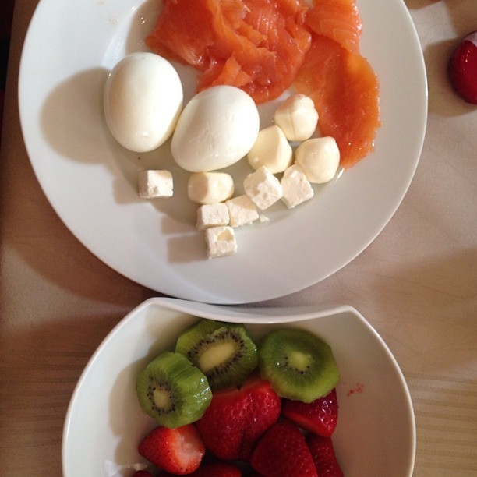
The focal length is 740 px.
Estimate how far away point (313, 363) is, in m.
0.421
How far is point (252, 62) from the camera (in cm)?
45.2
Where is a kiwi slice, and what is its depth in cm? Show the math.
Position in the image: (298, 364)
Edges: (262, 341), (334, 386)
Span in the image = √((334 − 262)² + (386 − 341)²) = 85 px
Real span ≈ 4.8 cm
Distance = focal length × real span ÷ span in the image = 740 × 4.8 ÷ 85 = 41.8 cm
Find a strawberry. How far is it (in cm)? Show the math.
Position in the image: (239, 418)
Edges: (209, 449), (270, 386)
Span in the image = √((270 − 209)² + (449 − 386)²) = 88 px
Real span ≈ 4.9 cm
Distance = focal length × real span ÷ span in the image = 740 × 4.9 ÷ 88 = 41.2 cm
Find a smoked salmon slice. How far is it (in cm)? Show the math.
Position in the image: (341, 97)
Edges: (319, 36), (363, 156)
Span in the image = √((363 − 319)² + (156 − 36)²) = 128 px
Real span ≈ 7.8 cm
Distance = focal length × real span ÷ span in the image = 740 × 7.8 ÷ 128 = 45.1 cm
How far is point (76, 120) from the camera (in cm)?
42.9
